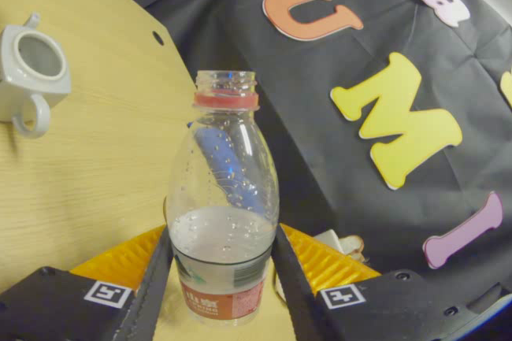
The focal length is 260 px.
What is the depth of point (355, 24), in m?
0.734
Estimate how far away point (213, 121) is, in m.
0.124
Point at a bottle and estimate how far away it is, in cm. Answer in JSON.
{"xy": [223, 179], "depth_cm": 11.9}
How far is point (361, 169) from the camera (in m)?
0.645
